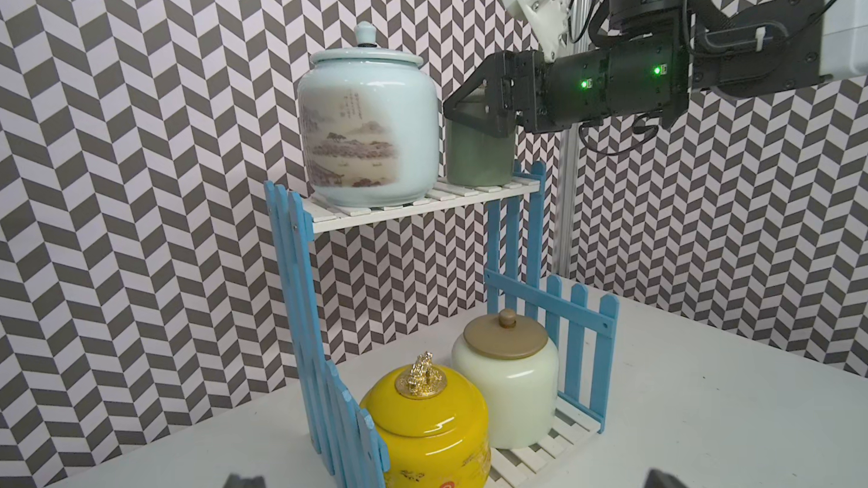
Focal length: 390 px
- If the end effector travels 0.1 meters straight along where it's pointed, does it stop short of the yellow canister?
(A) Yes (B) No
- (A) Yes
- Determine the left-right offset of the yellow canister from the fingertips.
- left 0.008 meters
